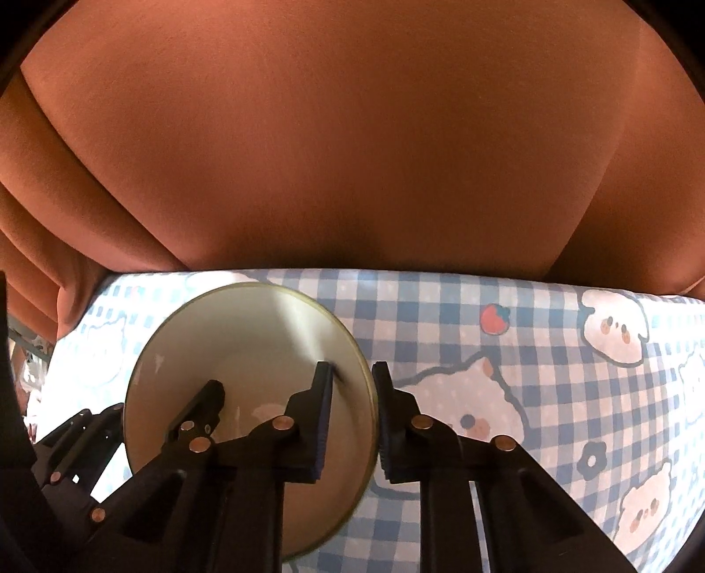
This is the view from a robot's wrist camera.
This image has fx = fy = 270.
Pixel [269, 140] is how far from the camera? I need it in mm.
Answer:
113 millimetres
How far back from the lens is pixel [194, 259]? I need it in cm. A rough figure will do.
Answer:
22 centimetres
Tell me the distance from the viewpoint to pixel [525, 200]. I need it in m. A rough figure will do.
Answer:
0.12 metres
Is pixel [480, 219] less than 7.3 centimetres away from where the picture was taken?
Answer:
nope
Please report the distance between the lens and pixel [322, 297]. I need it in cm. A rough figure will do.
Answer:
19 centimetres
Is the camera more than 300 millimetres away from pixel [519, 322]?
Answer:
nope
